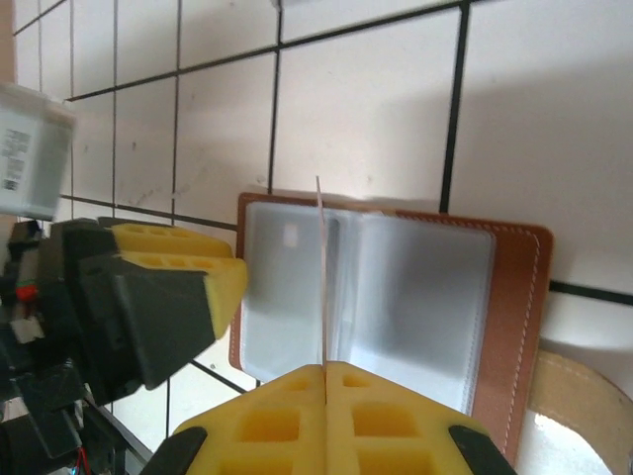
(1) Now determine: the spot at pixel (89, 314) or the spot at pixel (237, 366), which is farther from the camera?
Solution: The spot at pixel (237, 366)
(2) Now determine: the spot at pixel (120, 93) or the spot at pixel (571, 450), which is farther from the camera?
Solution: The spot at pixel (120, 93)
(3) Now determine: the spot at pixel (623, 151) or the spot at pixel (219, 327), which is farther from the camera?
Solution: The spot at pixel (219, 327)
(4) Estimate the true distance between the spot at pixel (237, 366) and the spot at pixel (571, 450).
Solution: About 169 millimeters
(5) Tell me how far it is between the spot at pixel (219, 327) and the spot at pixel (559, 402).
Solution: About 138 millimeters
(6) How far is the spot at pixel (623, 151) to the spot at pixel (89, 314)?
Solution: About 195 millimeters
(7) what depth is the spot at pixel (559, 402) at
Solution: About 129 millimeters
